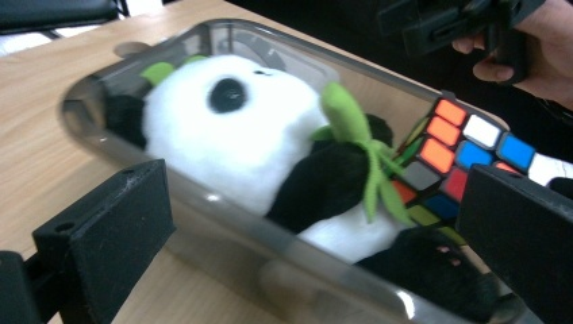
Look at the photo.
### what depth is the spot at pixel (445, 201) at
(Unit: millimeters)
134mm.

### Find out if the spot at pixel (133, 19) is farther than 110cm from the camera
No.

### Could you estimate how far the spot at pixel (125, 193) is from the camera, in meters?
0.068m.

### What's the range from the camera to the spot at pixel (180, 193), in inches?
4.9in.

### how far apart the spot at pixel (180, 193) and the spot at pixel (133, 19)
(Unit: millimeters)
469mm.

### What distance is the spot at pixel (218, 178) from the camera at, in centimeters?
14.2cm.

